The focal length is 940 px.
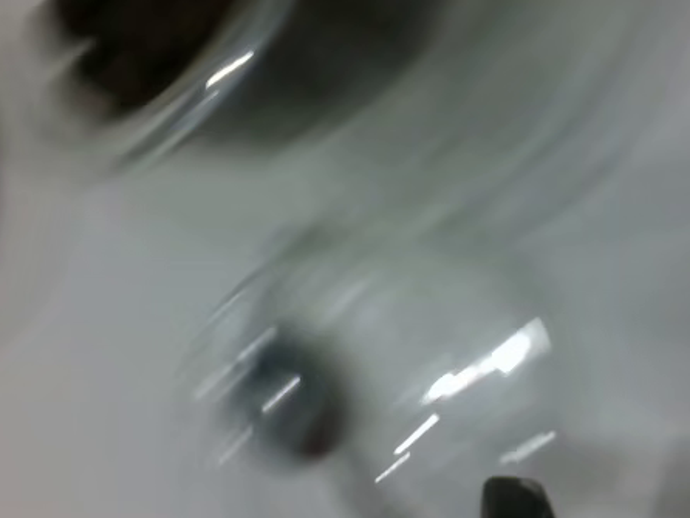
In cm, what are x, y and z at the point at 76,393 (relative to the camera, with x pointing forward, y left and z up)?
(27.8, 7.9, -4.0)

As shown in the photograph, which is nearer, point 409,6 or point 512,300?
point 512,300

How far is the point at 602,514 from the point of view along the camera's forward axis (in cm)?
16.3

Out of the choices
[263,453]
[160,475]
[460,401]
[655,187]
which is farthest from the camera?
[160,475]

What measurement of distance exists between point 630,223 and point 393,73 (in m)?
0.065

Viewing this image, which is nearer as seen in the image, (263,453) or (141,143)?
(263,453)

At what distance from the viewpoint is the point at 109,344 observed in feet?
0.885

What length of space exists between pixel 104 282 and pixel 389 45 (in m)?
0.118

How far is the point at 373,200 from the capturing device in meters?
0.205

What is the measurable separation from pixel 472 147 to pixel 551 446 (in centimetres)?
6.1

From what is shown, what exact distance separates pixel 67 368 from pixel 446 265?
142 mm

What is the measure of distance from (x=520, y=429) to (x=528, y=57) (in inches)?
2.80

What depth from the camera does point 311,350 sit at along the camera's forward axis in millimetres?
213

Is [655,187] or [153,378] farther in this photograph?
[153,378]

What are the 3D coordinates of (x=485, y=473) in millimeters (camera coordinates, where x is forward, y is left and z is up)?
(180, -27, -41)

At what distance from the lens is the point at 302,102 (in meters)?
0.221

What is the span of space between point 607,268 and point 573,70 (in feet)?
0.124

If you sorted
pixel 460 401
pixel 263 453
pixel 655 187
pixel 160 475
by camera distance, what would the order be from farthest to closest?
1. pixel 160 475
2. pixel 263 453
3. pixel 460 401
4. pixel 655 187

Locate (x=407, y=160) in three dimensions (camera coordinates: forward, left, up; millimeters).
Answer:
(200, -13, 21)

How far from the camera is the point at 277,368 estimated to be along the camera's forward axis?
0.723ft

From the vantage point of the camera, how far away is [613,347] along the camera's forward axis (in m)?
0.164

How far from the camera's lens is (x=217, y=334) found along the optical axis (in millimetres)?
237

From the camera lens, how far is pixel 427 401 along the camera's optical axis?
0.625 ft
